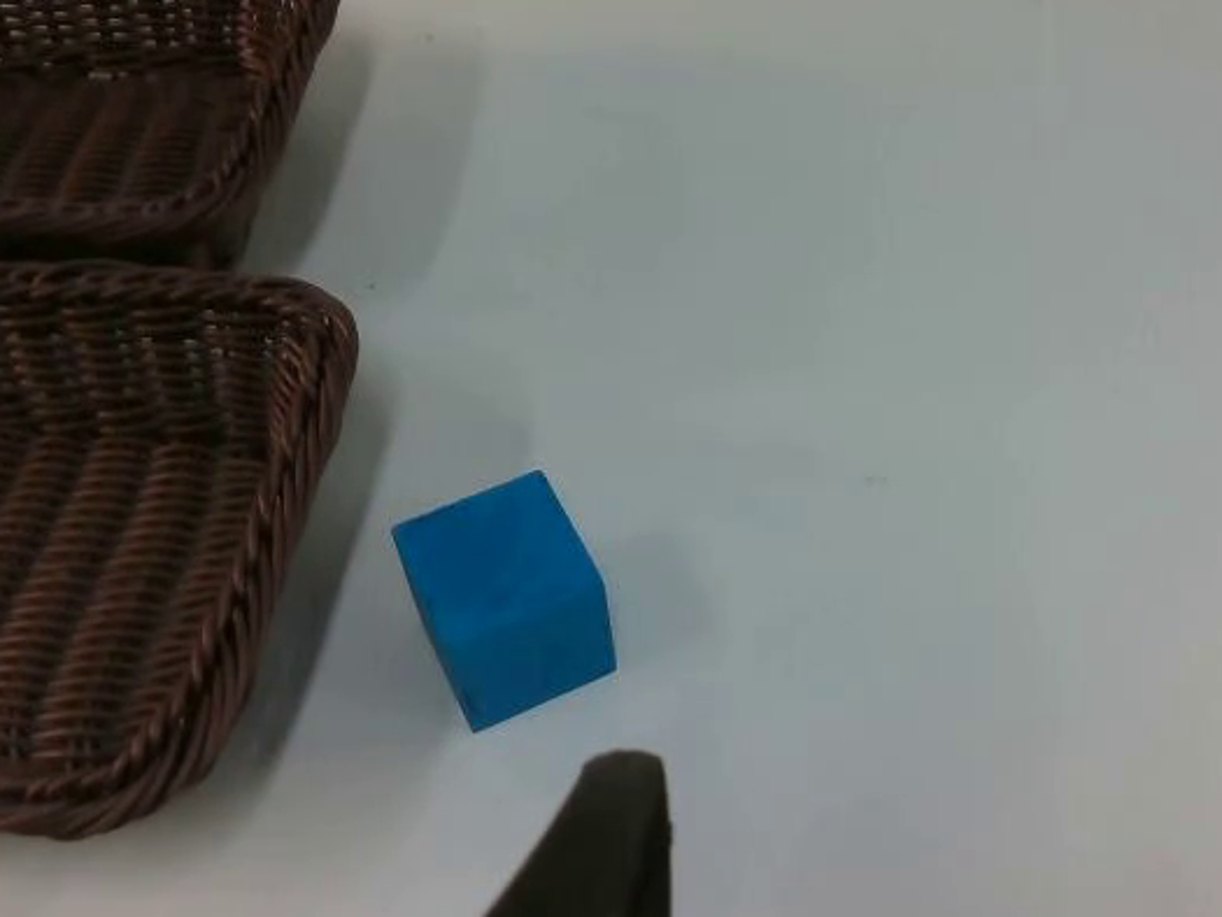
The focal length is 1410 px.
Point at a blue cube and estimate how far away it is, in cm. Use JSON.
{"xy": [506, 599], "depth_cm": 40.7}
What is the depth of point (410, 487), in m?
0.497
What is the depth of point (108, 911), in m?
0.401
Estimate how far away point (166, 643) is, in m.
0.441
